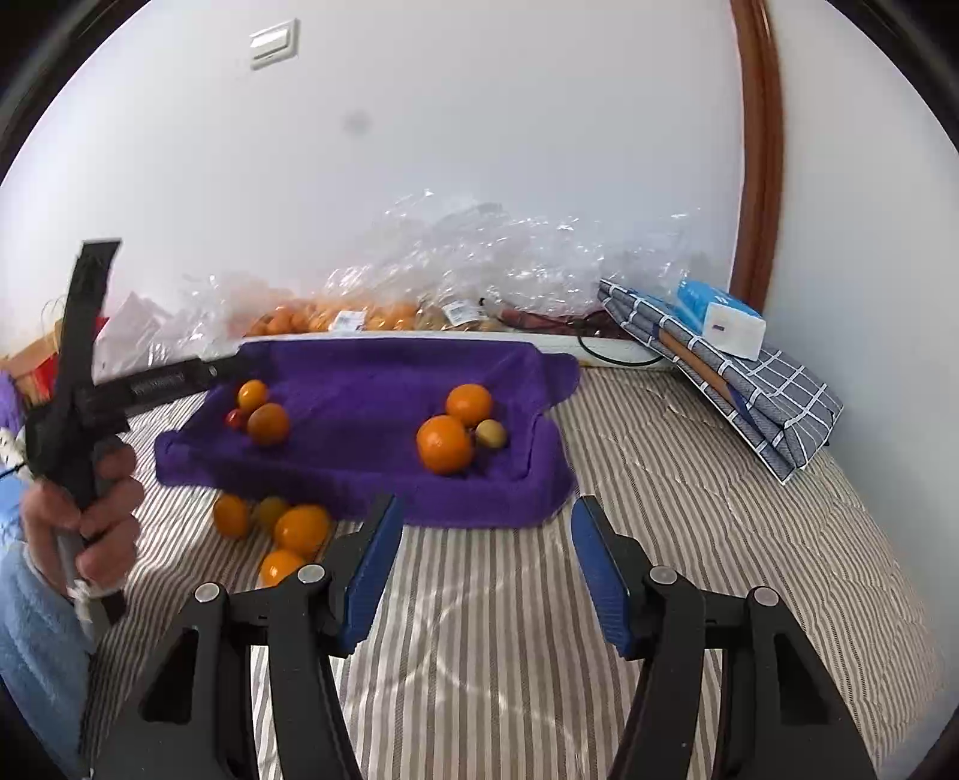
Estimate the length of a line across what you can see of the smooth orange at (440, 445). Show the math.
Physical size ~ 3.7 cm
Opposite edges: (418, 453), (469, 436)
Size in pixels = sqrt((469 - 418)**2 + (453 - 436)**2) = 54 px
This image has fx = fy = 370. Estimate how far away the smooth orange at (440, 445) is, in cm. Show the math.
Distance from the camera = focal length * physical size / size in pixels = 370 * 3.7 / 54 = 25.4 cm
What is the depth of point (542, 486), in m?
0.225
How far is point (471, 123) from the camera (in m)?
0.413
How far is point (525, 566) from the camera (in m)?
0.214
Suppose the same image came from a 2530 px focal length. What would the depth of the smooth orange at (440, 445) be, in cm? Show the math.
Distance from the camera = focal length * physical size / size in pixels = 2530 * 3.7 / 54 = 173.4 cm
